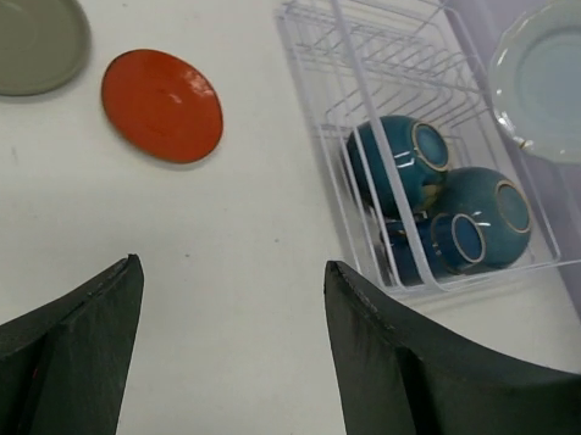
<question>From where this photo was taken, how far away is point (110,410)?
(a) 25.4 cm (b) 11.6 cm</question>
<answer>(b)</answer>
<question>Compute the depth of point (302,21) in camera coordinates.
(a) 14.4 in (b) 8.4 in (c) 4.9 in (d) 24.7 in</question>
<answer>(d)</answer>
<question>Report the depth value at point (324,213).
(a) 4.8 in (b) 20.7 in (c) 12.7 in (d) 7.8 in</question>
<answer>(b)</answer>
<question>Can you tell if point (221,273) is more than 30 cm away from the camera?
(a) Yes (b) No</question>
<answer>(a)</answer>
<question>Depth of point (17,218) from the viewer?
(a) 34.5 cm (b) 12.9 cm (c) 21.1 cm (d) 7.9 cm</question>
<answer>(a)</answer>
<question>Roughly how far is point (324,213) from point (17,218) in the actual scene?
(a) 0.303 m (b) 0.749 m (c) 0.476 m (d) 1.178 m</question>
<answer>(a)</answer>
